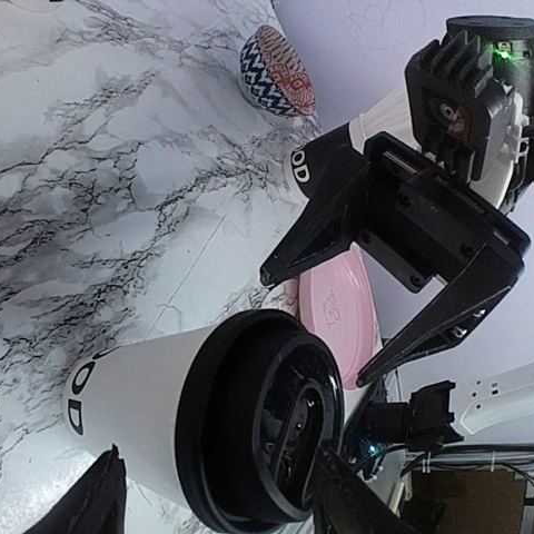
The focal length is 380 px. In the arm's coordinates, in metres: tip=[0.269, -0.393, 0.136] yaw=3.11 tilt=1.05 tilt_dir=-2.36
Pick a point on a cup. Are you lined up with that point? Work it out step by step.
Cup: pixel (154, 406)
Going straight down, the gripper lands at: (188, 463)
Error right in the image ~ 0.003 m
Error up in the image ~ 0.016 m
Image right, in the arm's axes = (cos(yaw), sin(yaw)) = (cos(3.11), sin(3.11)) = (-1.000, 0.032)
Image up, in the arm's axes = (-sin(yaw), cos(yaw)) = (-0.032, -1.000)
Move = error right * image right + error up * image up = 0.003 * (-1.000, 0.032) + 0.016 * (-0.032, -1.000) = (-0.004, -0.016) m
Goal = tip + move = (0.269, -0.393) + (-0.004, -0.016) = (0.265, -0.409) m
Distance to move = sqrt((-0.004)**2 + (-0.016)**2) = 0.016 m
Lined up (within 0.02 m)? 0.016 < 0.02, so yes
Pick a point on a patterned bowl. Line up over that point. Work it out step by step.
Patterned bowl: pixel (277, 88)
Going straight down, the gripper lands at: (188, 463)
Error right in the image ~ 0.179 m
Error up in the image ~ 0.292 m
Image right, in the arm's axes = (cos(yaw), sin(yaw)) = (cos(3.11), sin(3.11)) = (-1.000, 0.032)
Image up, in the arm's axes = (-sin(yaw), cos(yaw)) = (-0.032, -1.000)
Move = error right * image right + error up * image up = 0.179 * (-1.000, 0.032) + 0.292 * (-0.032, -1.000) = (-0.188, -0.286) m
Goal = tip + move = (0.269, -0.393) + (-0.188, -0.286) = (0.081, -0.679) m
Distance to move = sqrt((-0.188)**2 + (-0.286)**2) = 0.342 m
Lined up before moving (within 0.02 m)? 0.342 >= 0.02, so no
